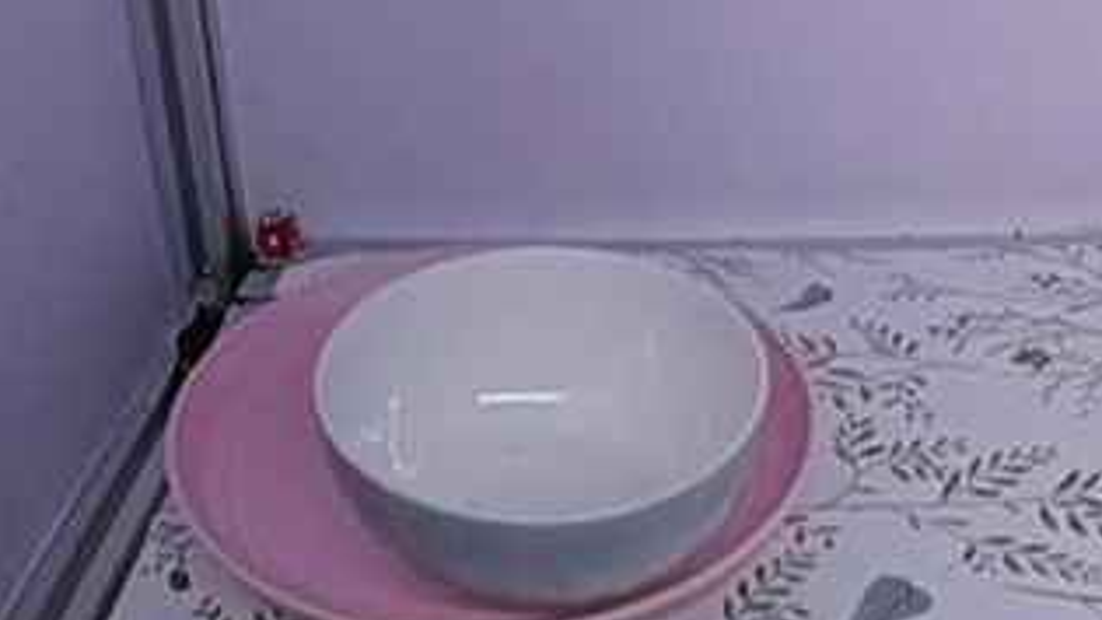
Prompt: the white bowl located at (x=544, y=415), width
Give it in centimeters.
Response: approx. 10.9 cm

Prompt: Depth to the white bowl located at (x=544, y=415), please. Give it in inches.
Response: approx. 13.1 in

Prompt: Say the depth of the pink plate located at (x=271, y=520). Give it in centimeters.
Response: approx. 32.3 cm

